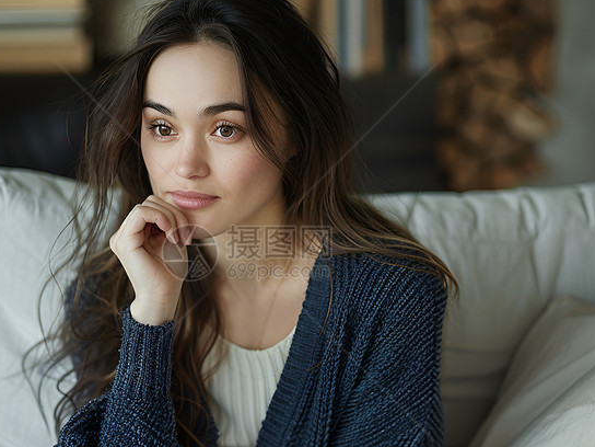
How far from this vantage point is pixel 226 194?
104 centimetres

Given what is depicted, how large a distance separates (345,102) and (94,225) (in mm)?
412

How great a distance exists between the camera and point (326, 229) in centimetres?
118

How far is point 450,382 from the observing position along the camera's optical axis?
4.40 ft

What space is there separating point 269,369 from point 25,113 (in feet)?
3.77

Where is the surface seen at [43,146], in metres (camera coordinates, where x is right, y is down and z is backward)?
(-0.65, -0.20, -2.01)

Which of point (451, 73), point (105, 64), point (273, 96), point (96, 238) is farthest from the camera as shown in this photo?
point (451, 73)

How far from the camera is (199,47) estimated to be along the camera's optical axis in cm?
102

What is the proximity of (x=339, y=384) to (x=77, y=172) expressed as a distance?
0.51 metres

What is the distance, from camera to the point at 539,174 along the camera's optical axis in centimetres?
257

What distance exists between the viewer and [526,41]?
252 cm

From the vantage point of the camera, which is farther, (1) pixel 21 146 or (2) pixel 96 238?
(1) pixel 21 146

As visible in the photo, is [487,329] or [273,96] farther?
[487,329]

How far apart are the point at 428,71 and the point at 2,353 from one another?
143 centimetres

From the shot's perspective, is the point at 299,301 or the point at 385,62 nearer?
the point at 299,301

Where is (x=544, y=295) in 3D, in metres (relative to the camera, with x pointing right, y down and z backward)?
(0.41, 0.12, -1.37)

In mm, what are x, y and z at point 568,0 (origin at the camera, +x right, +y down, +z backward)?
(840, -691, -2574)

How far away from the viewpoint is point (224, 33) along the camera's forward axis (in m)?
1.01

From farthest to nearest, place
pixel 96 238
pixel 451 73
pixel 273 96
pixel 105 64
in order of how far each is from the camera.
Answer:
pixel 451 73 > pixel 105 64 > pixel 96 238 > pixel 273 96

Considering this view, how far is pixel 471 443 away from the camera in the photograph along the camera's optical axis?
130 cm

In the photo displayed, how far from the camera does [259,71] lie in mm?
1017

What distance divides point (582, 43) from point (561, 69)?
10cm

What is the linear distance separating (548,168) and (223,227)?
5.77 ft
